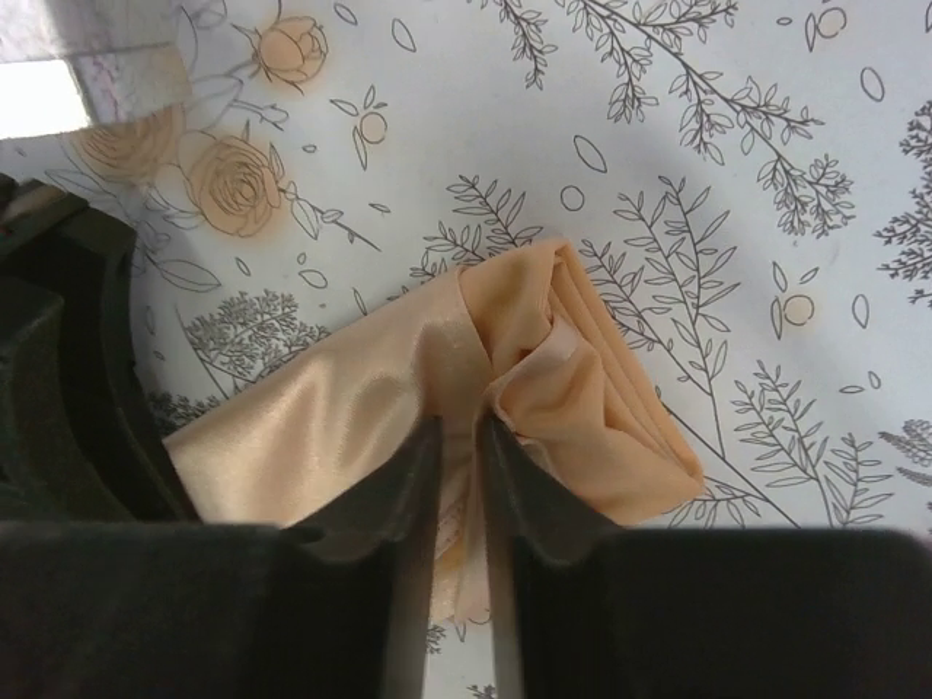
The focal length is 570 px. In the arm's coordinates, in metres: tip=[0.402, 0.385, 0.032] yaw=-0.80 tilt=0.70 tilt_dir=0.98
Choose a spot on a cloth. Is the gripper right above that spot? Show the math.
Cloth: pixel (513, 334)
Where the gripper would land: (461, 429)
Gap right in the image: about 0.014 m
Gap up in the image: about 0.026 m
Image right, in the arm's axes = (cos(yaw), sin(yaw)) = (cos(-0.80), sin(-0.80)) = (0.697, -0.717)
Image up, in the arm's axes = (-sin(yaw), cos(yaw)) = (0.717, 0.697)
Move = gap right * image right + gap up * image up = 0.014 * (0.697, -0.717) + 0.026 * (0.717, 0.697) = (0.028, 0.008) m
Target = tip + move = (0.402, 0.385) + (0.028, 0.008) = (0.430, 0.393) m
Distance to move = sqrt(0.028^2 + 0.008^2) = 0.029 m
Lined up (within 0.02 m)? 0.029 >= 0.02, so no
